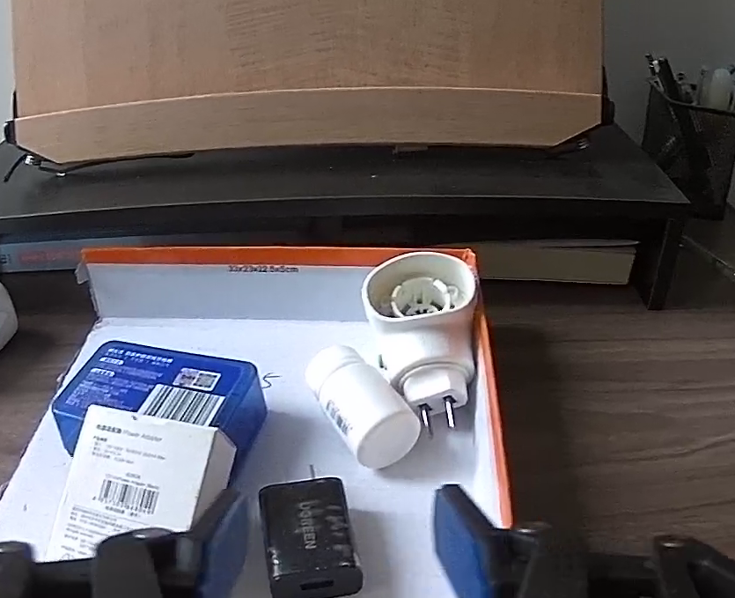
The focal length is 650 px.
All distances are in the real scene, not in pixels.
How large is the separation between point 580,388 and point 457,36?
0.741ft

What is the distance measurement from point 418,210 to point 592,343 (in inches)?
5.09

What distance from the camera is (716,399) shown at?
1.086 feet

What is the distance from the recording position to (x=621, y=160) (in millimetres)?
407

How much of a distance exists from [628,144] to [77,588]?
442 mm

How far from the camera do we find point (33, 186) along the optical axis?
399 mm

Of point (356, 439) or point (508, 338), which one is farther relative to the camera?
point (508, 338)

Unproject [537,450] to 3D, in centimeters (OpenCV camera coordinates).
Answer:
(8.3, 7.3, 30.7)

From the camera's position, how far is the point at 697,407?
327 mm

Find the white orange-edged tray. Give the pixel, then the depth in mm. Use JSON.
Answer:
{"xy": [489, 433], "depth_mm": 254}

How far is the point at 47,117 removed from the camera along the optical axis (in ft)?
1.278

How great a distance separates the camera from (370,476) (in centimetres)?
29.1

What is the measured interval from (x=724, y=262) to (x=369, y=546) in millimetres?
351

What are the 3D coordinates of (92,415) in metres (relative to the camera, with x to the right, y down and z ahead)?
(-0.111, 0.046, 0.247)

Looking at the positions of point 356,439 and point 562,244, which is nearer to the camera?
point 356,439

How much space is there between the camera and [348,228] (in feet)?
1.257

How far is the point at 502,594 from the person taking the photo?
0.301ft

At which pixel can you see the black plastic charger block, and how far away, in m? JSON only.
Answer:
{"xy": [312, 540], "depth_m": 0.237}

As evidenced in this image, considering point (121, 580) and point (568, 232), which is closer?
point (121, 580)
